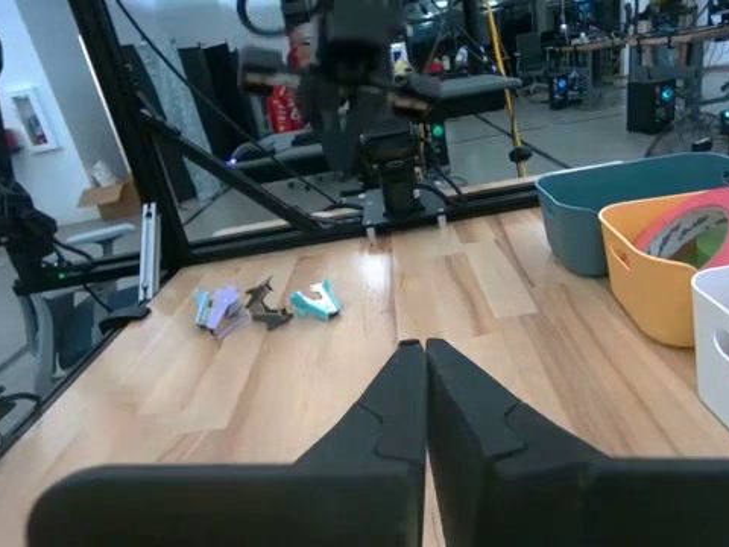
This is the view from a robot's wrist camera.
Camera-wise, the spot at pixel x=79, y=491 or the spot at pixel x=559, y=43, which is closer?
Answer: The spot at pixel x=79, y=491.
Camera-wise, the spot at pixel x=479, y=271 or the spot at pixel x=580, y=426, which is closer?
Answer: The spot at pixel x=580, y=426.
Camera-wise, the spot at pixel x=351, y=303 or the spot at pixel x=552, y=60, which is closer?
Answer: The spot at pixel x=351, y=303.
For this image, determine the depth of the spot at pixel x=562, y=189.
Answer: 576 mm.
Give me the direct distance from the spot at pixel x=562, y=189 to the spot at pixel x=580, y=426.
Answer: 340 mm.
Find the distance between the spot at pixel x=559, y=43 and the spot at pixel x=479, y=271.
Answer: 4244 mm.
